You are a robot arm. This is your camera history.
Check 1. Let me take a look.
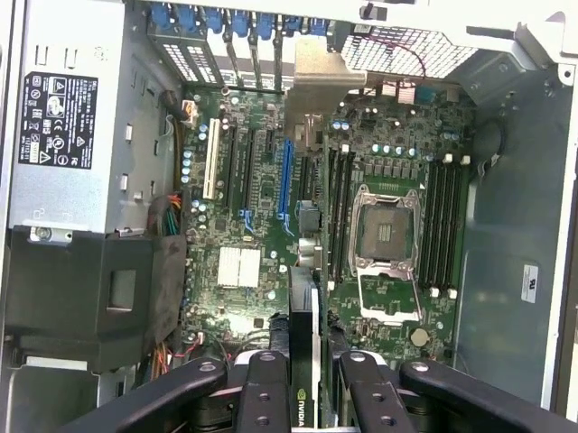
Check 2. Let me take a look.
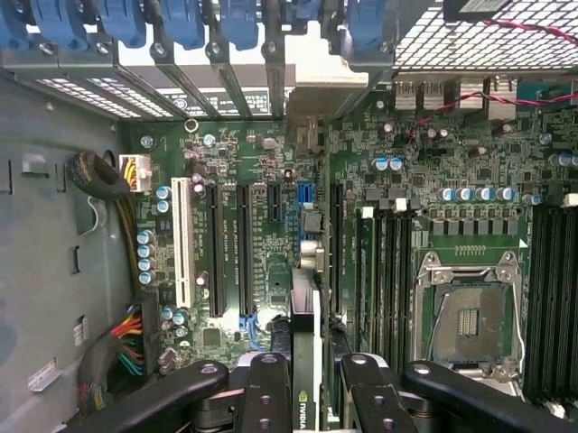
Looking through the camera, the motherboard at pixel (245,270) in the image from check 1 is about 39 cm away.
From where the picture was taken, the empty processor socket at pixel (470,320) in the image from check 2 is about 25 cm away.
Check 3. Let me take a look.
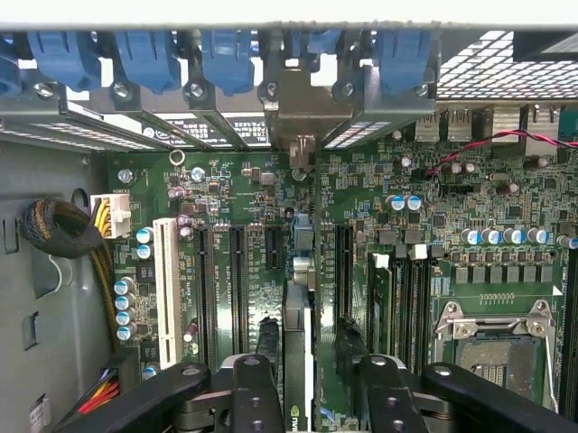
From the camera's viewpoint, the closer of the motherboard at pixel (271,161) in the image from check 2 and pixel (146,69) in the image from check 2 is pixel (146,69) in the image from check 2.
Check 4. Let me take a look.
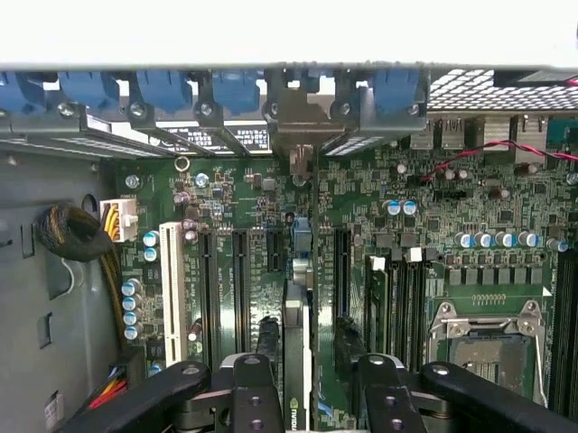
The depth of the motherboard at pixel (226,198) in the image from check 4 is 22 cm.
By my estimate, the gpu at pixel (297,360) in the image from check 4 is 15 cm from the camera.
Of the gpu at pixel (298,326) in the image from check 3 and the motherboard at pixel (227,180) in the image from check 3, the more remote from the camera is the motherboard.
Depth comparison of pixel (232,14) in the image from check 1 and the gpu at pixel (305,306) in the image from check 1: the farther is pixel (232,14) in the image from check 1.
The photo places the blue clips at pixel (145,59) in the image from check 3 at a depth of 8 cm.
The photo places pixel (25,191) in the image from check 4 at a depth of 15 cm.
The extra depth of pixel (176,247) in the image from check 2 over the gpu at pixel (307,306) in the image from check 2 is 10 cm.
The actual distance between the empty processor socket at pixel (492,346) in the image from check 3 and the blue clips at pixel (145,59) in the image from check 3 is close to 24 cm.
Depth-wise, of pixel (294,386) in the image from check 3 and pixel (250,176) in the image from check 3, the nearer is pixel (294,386) in the image from check 3.
